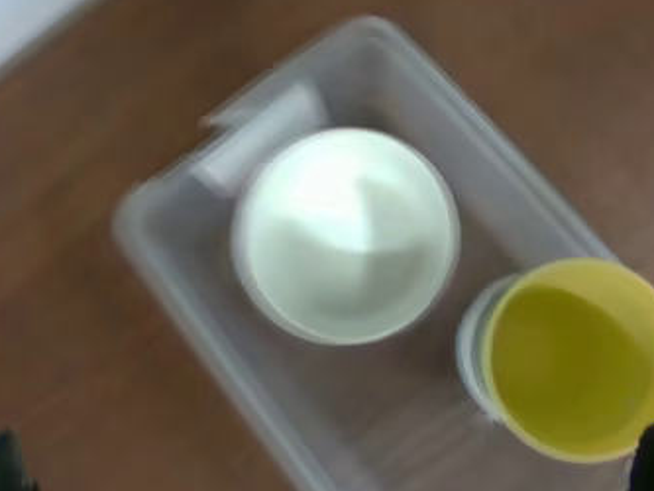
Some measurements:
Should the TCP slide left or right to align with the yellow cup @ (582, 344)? right
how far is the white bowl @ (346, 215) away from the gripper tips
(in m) 0.285
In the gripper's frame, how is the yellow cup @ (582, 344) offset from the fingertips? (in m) right by 0.107; down by 0.094; forward by 0.159
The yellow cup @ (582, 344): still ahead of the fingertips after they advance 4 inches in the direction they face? Yes.
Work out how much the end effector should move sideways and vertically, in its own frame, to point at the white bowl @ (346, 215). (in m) right by 0.005; down by 0.083
